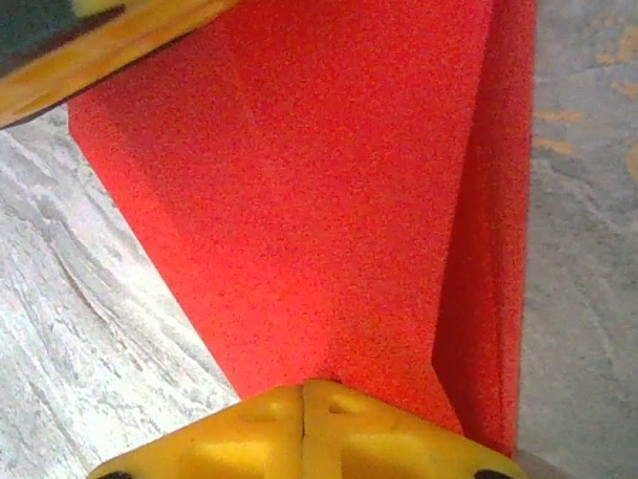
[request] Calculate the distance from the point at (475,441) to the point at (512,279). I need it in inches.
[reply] About 1.0 inches apart.
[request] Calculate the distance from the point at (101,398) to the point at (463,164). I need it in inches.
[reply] About 4.9 inches apart.
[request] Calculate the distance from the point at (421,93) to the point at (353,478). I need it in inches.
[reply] About 2.0 inches apart.
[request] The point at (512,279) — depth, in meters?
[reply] I'd estimate 0.070 meters.
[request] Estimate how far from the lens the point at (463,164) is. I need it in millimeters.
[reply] 69 millimeters.
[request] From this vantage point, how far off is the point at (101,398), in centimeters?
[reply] It's 15.1 centimeters away.
